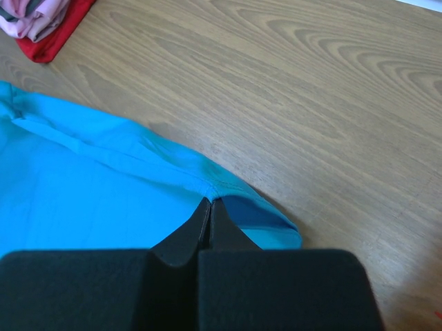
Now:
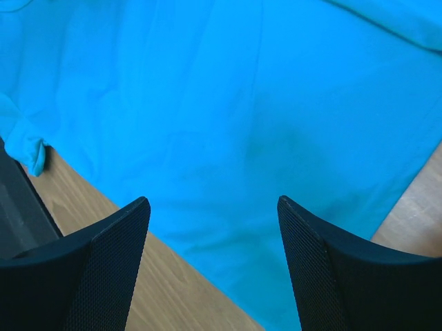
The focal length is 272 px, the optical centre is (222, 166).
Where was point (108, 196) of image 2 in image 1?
out of view
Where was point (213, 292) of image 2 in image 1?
out of view
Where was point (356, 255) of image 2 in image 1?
on the gripper
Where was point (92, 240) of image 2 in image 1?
on the gripper
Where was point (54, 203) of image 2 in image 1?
out of view
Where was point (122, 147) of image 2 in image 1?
out of view
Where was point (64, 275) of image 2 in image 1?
on the gripper
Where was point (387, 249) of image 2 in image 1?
on the gripper
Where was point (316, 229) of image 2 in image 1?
on the gripper
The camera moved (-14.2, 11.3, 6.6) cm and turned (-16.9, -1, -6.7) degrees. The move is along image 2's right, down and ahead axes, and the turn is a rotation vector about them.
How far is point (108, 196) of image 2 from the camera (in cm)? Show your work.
In image 1: out of view, so can't triangulate
Depth ≈ 31.4 cm
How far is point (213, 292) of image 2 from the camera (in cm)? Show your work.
In image 1: out of view, so can't triangulate
Depth ≈ 26.8 cm
